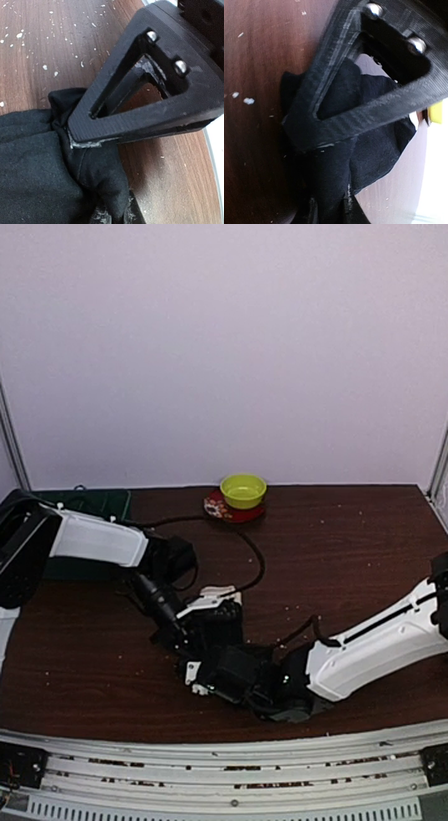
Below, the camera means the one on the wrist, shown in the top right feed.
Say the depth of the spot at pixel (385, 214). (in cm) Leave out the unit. 21.4
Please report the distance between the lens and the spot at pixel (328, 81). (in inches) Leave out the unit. 2.5
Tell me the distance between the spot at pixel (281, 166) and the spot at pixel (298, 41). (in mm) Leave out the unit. 72
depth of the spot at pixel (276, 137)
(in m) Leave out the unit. 0.076
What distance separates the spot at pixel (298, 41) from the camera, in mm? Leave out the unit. 85
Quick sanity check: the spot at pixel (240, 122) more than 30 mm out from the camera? yes
